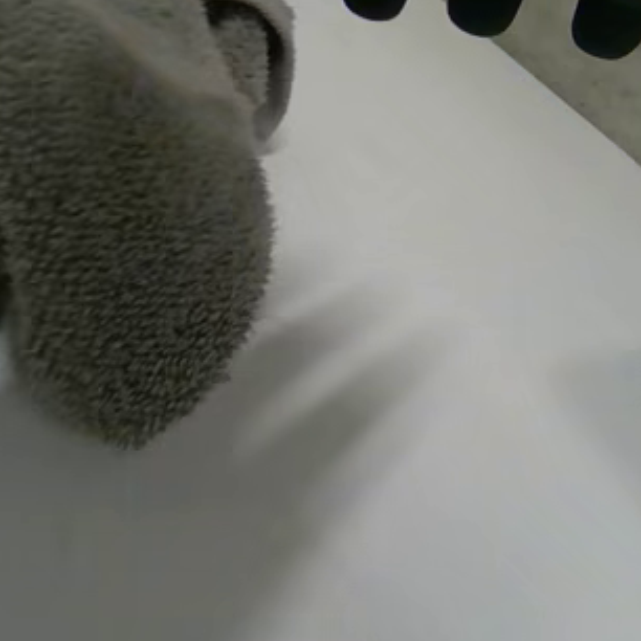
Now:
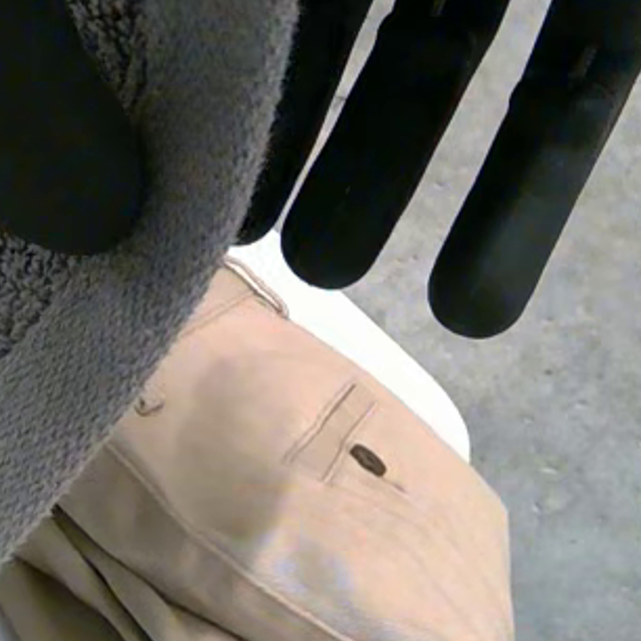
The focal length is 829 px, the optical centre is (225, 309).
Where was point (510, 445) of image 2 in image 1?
out of view
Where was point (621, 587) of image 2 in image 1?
out of view
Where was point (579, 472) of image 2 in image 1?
out of view
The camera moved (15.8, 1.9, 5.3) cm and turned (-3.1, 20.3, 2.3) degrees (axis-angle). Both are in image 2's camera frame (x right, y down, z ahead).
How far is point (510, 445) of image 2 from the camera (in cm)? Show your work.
Same point in image 1: out of view, so can't triangulate
Depth by eye ≈ 65.6 cm
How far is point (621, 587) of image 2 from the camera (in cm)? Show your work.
Same point in image 1: out of view, so can't triangulate
Depth by eye ≈ 67.2 cm
